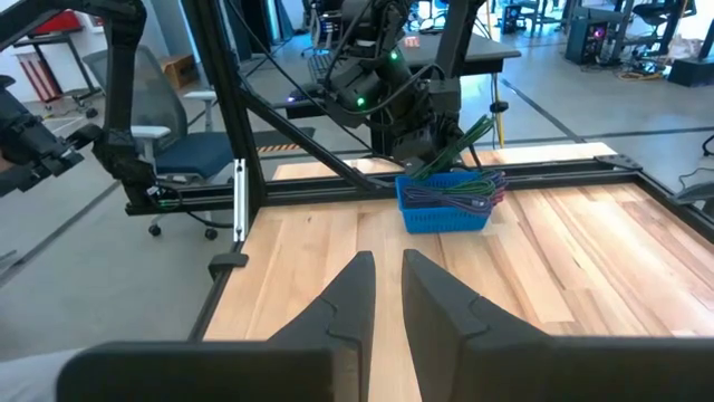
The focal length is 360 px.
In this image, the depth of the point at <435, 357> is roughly 3 inches.
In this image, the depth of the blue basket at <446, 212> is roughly 23 inches.
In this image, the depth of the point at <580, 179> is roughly 27 inches.
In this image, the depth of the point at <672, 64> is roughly 144 inches.
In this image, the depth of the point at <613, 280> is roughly 19 inches.
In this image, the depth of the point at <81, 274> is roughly 77 inches.
